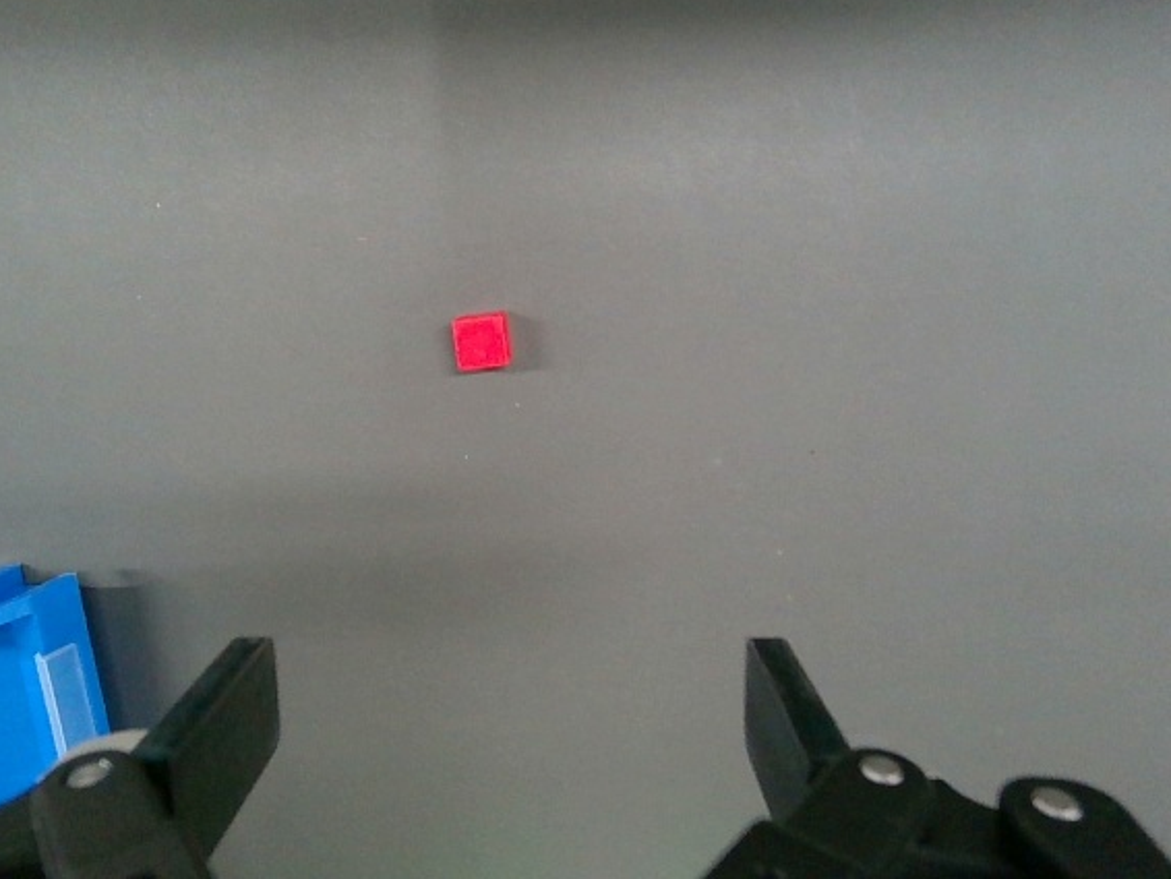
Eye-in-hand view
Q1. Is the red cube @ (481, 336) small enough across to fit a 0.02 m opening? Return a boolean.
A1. false

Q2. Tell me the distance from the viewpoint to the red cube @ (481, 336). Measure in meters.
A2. 0.559 m

